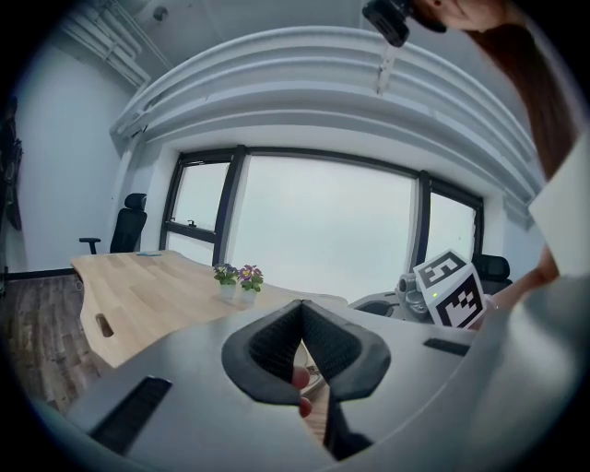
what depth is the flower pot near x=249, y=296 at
The camera is 51.1 centimeters from the flower pot near x=249, y=296.
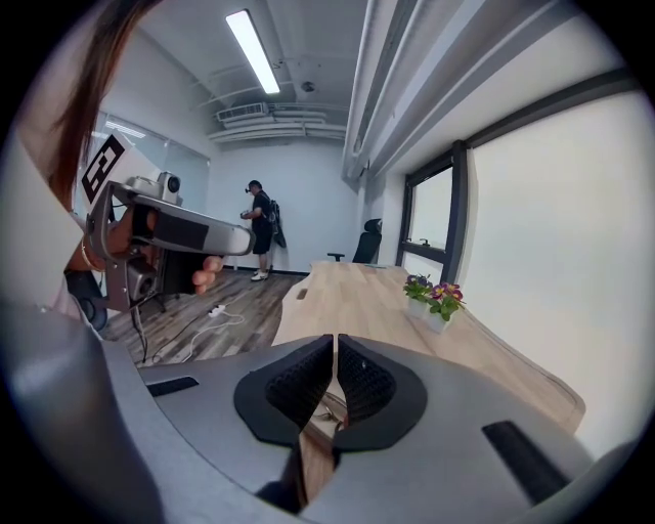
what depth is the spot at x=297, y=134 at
The camera is 225.0 centimeters from the spot at x=297, y=134.
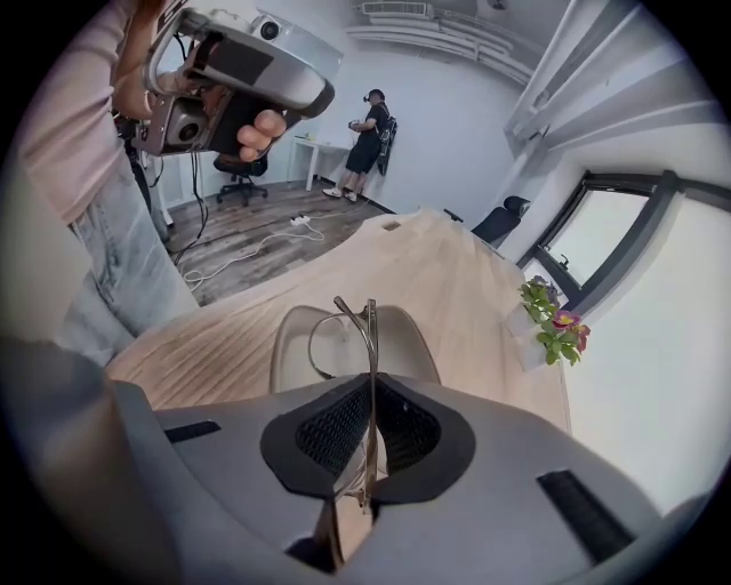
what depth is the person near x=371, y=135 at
The camera is 206.0 centimeters from the person near x=371, y=135.
